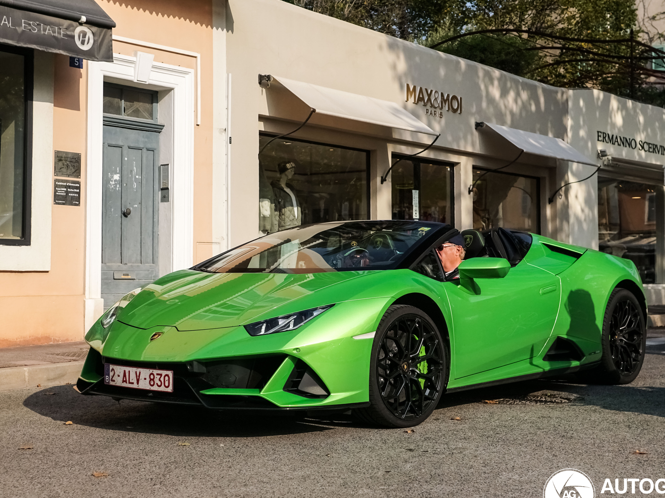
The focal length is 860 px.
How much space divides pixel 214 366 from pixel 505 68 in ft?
59.3

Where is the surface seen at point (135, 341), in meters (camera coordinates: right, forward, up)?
(-1.12, 4.84, -0.52)

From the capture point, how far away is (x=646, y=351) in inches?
410

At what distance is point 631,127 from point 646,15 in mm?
19368

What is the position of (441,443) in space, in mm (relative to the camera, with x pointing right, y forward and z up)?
(595, 4695, -1069)

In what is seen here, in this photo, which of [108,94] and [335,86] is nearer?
[108,94]

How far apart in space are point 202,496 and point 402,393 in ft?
5.82

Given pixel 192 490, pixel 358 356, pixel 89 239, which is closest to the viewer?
pixel 192 490

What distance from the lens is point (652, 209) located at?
2259 cm

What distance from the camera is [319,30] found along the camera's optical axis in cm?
1351

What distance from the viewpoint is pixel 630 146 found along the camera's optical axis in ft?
68.3

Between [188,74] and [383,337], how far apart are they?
7430 mm

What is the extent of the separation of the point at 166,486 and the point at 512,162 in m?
14.7

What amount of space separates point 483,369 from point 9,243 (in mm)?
5922

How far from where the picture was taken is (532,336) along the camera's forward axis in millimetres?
6130

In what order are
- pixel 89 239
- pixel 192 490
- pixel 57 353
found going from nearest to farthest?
1. pixel 192 490
2. pixel 57 353
3. pixel 89 239

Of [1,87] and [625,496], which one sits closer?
[625,496]

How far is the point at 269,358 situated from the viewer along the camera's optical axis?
4.51 m

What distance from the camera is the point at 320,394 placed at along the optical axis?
4.58 metres

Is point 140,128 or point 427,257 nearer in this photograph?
point 427,257

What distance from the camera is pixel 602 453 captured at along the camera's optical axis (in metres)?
4.48

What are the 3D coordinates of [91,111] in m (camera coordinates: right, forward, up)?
(-2.85, 10.13, 1.62)

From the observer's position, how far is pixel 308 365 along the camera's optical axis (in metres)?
4.51
